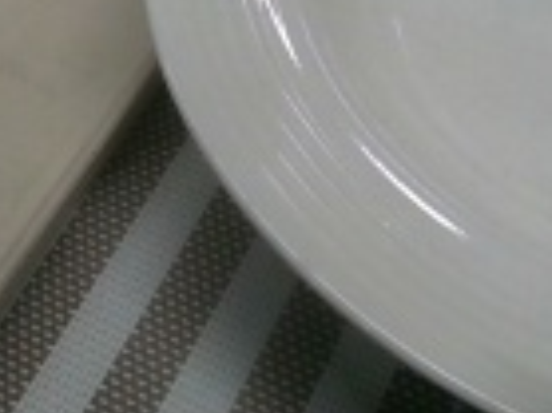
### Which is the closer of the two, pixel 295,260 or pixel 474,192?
pixel 295,260

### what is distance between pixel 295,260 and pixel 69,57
8.4 cm

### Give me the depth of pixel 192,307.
15.9 cm

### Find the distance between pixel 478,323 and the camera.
12.6 cm

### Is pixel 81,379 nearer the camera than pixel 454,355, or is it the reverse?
pixel 454,355

